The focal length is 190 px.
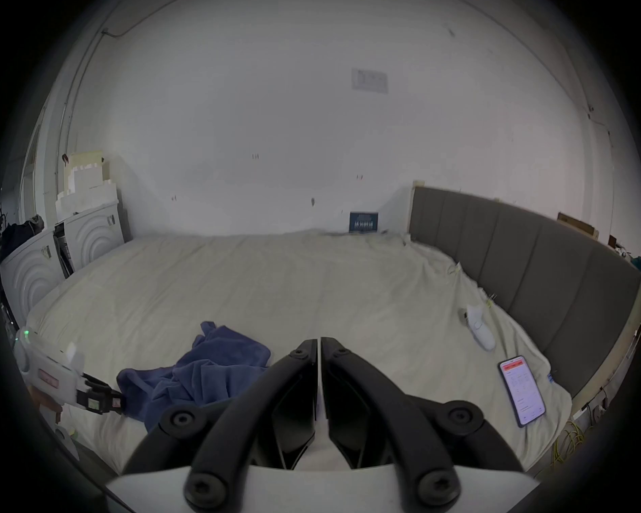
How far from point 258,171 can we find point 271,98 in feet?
1.539

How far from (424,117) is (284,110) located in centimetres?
86.7

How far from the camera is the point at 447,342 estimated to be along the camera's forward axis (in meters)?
0.339

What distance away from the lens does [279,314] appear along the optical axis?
1.466ft

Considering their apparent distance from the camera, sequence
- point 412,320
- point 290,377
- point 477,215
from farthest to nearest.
point 477,215
point 412,320
point 290,377

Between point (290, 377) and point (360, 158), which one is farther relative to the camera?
point (360, 158)

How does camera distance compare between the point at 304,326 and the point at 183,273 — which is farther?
the point at 183,273

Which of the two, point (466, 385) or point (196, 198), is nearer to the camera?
point (466, 385)

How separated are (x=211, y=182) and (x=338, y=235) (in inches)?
33.92

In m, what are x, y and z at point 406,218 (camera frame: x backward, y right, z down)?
(-1.149, 0.558, -0.249)

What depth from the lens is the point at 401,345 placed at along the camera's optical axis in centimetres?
35.1

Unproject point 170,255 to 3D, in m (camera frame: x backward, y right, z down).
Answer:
(-0.768, -0.746, -0.006)

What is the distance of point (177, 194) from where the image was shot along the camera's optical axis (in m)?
1.052

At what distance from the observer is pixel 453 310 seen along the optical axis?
420mm

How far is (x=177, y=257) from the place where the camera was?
0.755 meters

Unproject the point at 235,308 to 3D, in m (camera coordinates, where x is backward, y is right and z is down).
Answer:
(-0.459, -0.220, 0.134)

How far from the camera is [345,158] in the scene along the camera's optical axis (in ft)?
3.322

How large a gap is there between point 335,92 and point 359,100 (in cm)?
15.3

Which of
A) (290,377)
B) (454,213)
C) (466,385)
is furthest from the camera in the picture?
(454,213)

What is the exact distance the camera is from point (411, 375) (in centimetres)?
28.5

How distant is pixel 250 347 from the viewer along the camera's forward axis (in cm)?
34.6

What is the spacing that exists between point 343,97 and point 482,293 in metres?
1.171

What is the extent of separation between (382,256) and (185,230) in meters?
1.288
